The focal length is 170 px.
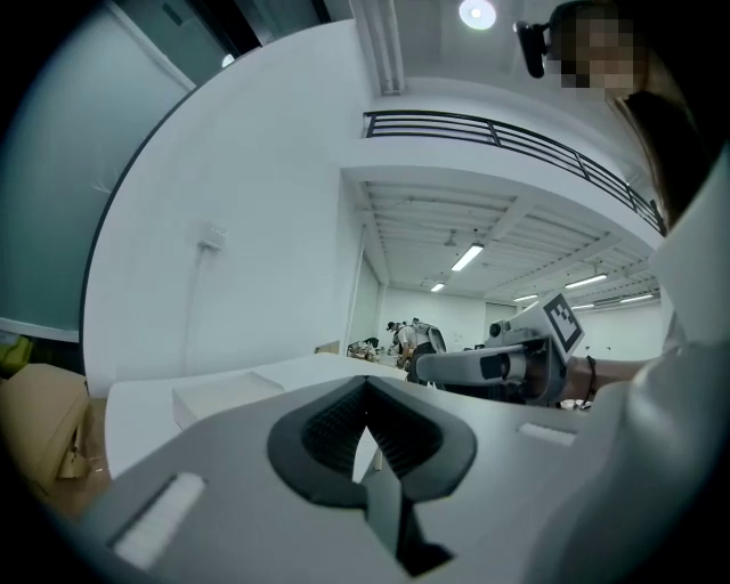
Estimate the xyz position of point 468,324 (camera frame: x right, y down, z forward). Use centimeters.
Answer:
(296.0, 92.4, 446.2)

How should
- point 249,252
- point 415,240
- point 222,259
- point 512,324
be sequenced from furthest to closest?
point 415,240 → point 249,252 → point 222,259 → point 512,324

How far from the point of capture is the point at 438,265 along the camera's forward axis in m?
4.094

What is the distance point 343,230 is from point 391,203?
99.2cm

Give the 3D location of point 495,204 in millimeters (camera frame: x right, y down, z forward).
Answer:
(1624, -1093, 1700)

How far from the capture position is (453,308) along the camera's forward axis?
15.071 ft

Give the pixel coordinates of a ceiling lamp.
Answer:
[478, 15]

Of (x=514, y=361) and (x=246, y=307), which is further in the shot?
(x=246, y=307)

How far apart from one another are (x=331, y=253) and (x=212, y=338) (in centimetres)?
118.6

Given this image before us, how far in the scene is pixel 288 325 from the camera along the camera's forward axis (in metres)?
1.025

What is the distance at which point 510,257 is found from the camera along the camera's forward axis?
9.075 ft

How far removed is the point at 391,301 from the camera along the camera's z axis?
4.896 metres

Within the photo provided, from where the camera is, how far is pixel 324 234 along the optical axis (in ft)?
4.505

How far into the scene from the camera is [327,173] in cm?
125.1

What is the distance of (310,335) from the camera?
4.348ft

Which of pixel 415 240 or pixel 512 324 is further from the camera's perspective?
pixel 415 240

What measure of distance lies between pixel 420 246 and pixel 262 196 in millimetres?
3196

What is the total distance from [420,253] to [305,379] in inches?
141.93
